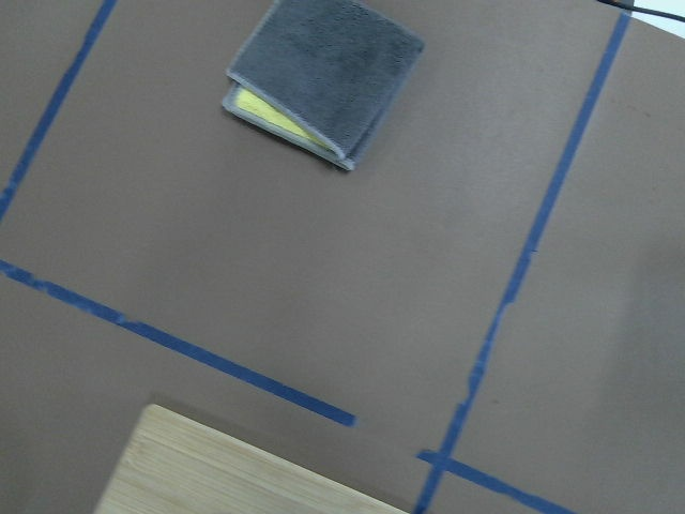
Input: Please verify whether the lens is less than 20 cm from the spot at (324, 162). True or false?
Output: False
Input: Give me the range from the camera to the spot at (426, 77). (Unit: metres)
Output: About 0.411 m
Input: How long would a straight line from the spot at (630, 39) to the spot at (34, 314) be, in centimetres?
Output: About 53.7 cm
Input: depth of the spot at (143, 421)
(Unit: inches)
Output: About 14.1 in
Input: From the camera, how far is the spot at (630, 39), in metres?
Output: About 0.421 m
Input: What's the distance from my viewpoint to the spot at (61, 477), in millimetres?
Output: About 366 mm
